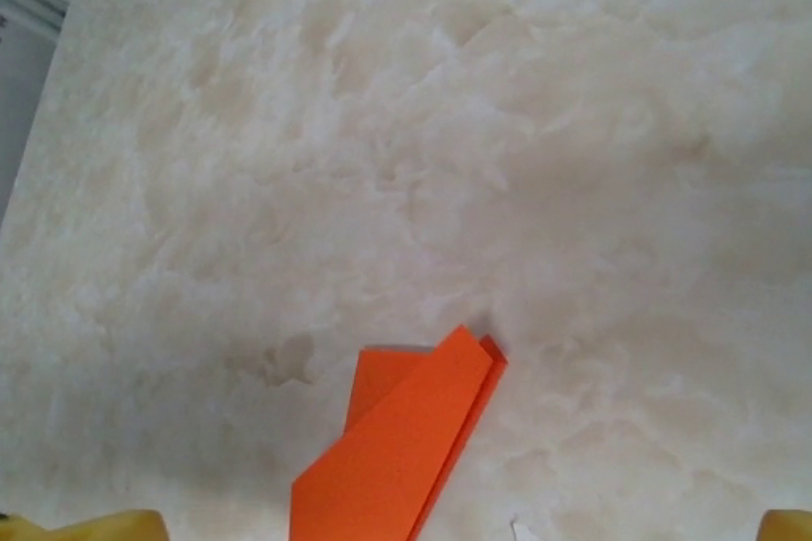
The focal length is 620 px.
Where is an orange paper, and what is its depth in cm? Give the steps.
Location: (362, 502)
Edges: (311, 469), (421, 526)
Size in the image = sqrt((421 - 311)^2 + (526 - 469)^2) = 124 px
True size ≈ 5.2 cm
Distance from the camera = focal length * true size / size in the image = 620 * 5.2 / 124 = 26.0 cm
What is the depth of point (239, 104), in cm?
42.5
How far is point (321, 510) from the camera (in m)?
0.256
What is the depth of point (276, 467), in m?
0.310
